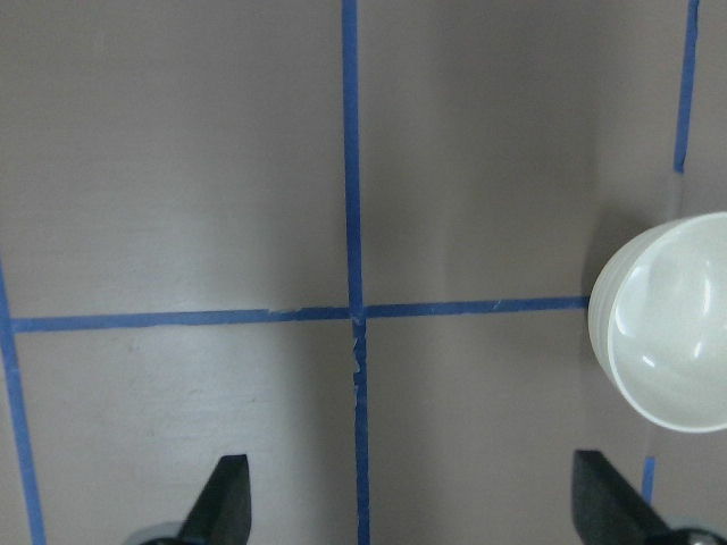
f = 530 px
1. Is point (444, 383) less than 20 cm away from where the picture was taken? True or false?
False.
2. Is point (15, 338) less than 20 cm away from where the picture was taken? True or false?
False.
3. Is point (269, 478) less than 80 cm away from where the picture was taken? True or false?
True.
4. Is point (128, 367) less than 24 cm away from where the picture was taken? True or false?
False.
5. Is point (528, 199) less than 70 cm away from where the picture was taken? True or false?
True.
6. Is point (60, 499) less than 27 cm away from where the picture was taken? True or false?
False.
